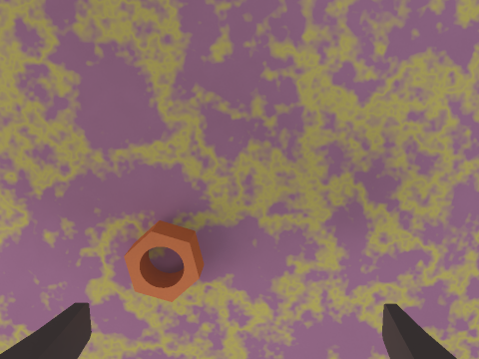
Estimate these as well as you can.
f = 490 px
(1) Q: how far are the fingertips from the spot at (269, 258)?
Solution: approx. 58 millimetres
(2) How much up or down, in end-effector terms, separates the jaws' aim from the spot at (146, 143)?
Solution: 43 millimetres up
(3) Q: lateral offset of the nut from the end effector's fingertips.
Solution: 36 millimetres left
